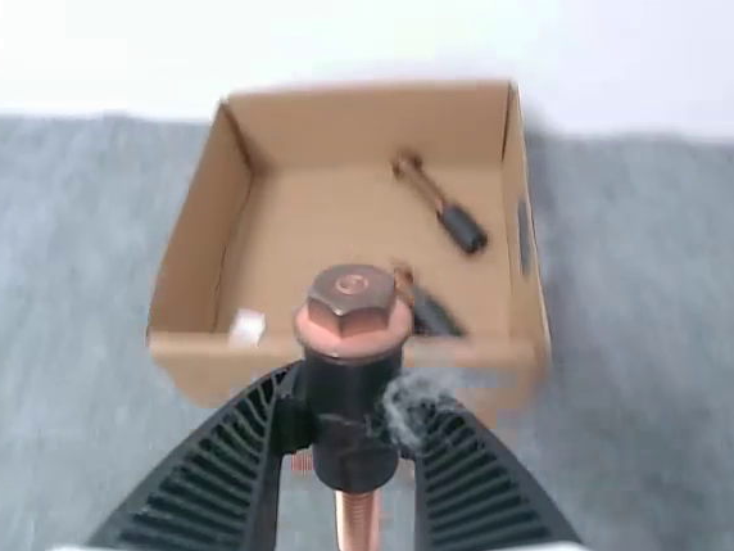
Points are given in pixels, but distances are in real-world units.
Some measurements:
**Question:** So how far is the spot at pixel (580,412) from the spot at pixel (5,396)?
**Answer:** Straight line: 32.9 centimetres.

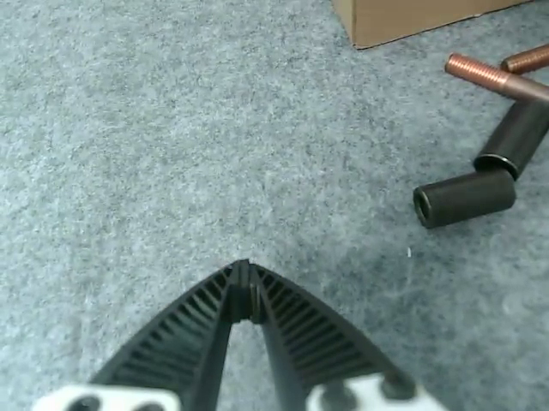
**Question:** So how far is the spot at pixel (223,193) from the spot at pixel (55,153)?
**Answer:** Straight line: 10.3 centimetres.

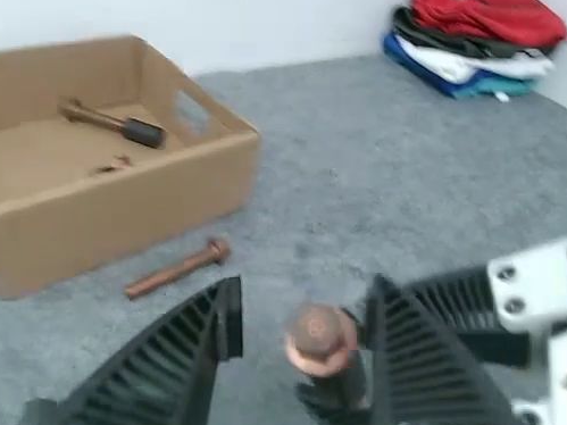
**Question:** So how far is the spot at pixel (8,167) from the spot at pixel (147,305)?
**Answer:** Straight line: 17.0 centimetres.

